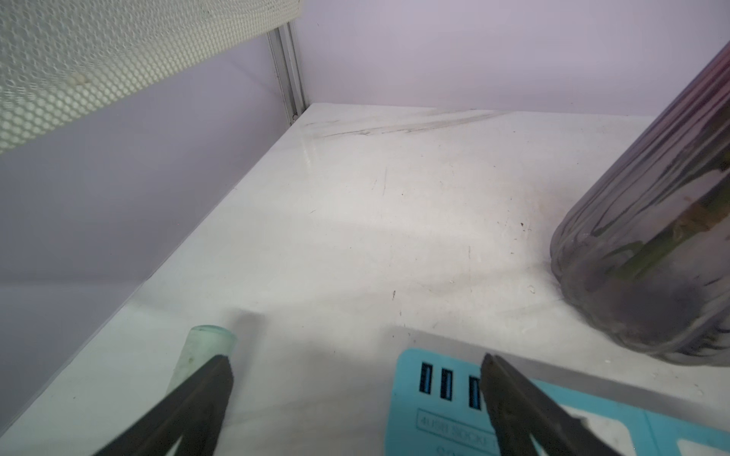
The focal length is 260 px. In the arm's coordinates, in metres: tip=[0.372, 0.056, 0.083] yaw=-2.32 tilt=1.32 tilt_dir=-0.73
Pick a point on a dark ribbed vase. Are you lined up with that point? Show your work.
Dark ribbed vase: pixel (647, 257)
Going straight down, the gripper lands at: (370, 418)
Error right in the image ≈ 0.140 m
Error up in the image ≈ 0.044 m
Image right, in the arm's axes = (cos(yaw), sin(yaw)) = (cos(-2.32), sin(-2.32)) = (-0.681, -0.732)
Image up, in the arm's axes = (-sin(yaw), cos(yaw)) = (0.732, -0.681)
Move = error right * image right + error up * image up = 0.140 * (-0.681, -0.732) + 0.044 * (0.732, -0.681) = (-0.063, -0.132) m
Goal = tip + move = (0.372, 0.056) + (-0.063, -0.132) = (0.309, -0.076) m
Length of the move = sqrt((-0.063)^2 + (-0.132)^2) = 0.146 m
Lined up (within 0.02 m)? 0.146 >= 0.02, so no
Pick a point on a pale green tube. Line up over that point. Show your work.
Pale green tube: pixel (205, 347)
Going straight down, the gripper lands at: (370, 418)
Error right in the image ≈ -0.085 m
Error up in the image ≈ 0.024 m
Image right, in the arm's axes = (cos(yaw), sin(yaw)) = (cos(-2.32), sin(-2.32)) = (-0.681, -0.732)
Image up, in the arm's axes = (-sin(yaw), cos(yaw)) = (0.732, -0.681)
Move = error right * image right + error up * image up = -0.085 * (-0.681, -0.732) + 0.024 * (0.732, -0.681) = (0.075, 0.046) m
Goal = tip + move = (0.372, 0.056) + (0.075, 0.046) = (0.447, 0.102) m
Length of the move = sqrt(0.075^2 + 0.046^2) = 0.088 m
Lined up to begin with (within 0.02 m)? 0.088 >= 0.02, so no
